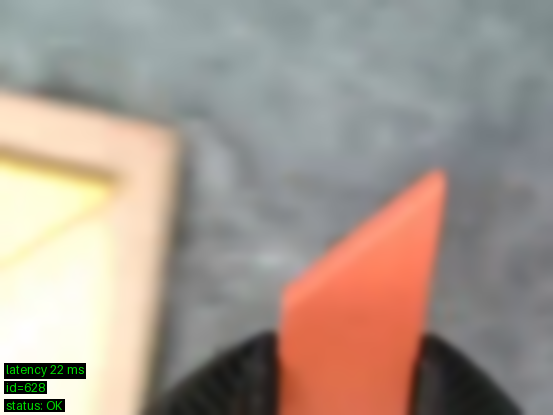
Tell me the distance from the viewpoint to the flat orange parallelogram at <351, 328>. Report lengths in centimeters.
11.5 centimetres.
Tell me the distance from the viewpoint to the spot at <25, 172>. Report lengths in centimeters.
13.9 centimetres.
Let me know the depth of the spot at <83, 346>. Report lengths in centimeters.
15.2 centimetres.
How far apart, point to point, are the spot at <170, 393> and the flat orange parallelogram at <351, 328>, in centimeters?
3.4 centimetres.
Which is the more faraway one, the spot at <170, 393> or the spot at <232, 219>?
The spot at <232, 219>.
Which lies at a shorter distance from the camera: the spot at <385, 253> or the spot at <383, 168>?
The spot at <385, 253>.
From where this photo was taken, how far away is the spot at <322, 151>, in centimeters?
14.5 centimetres.
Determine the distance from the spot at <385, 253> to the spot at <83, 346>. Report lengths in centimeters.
8.2 centimetres.
